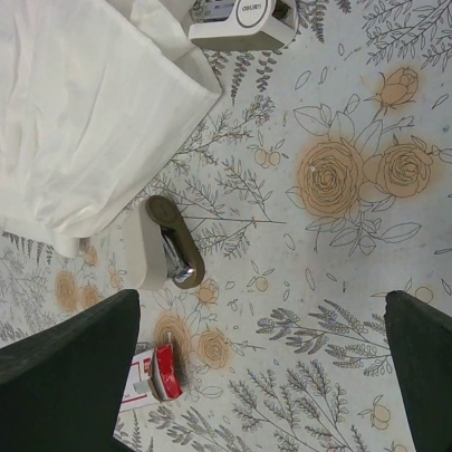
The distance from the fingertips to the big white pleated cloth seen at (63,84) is 25.5cm.
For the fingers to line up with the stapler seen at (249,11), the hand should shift 0.8cm to the left.
